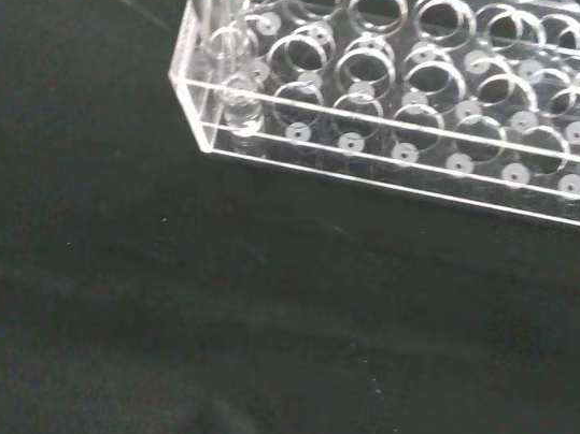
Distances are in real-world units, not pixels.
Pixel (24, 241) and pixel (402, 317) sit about 6.5 inches from each other.
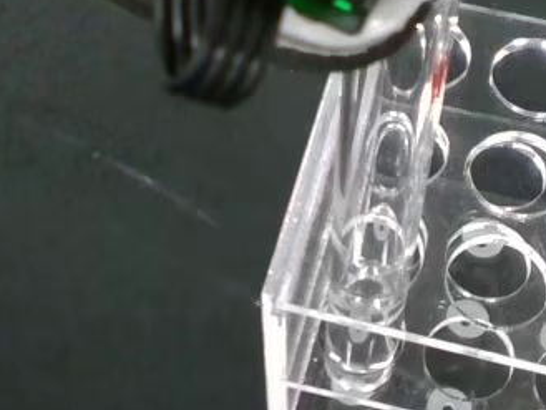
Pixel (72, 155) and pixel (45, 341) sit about 2.2 inches from each other.
